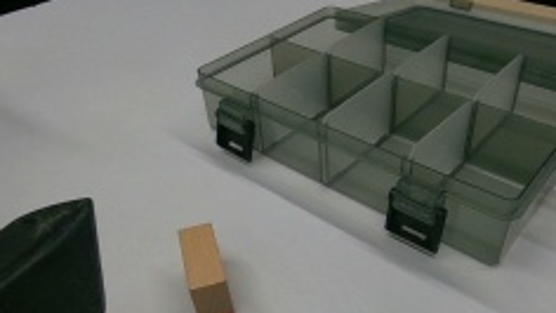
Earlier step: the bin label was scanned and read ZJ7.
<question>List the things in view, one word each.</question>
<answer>Box, dividers, latches, block, surface</answer>
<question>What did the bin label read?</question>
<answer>The bin label read ZJ7.</answer>
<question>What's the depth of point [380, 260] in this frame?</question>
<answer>roughly 23.2 centimetres</answer>
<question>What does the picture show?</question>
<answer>A clear, greenish compartment box sits on a white surface, with a small wooden block and a dark object nearer the camera.</answer>
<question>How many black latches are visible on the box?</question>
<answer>There are two black latches visible.</answer>
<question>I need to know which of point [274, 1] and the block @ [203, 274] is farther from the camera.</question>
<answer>point [274, 1]</answer>
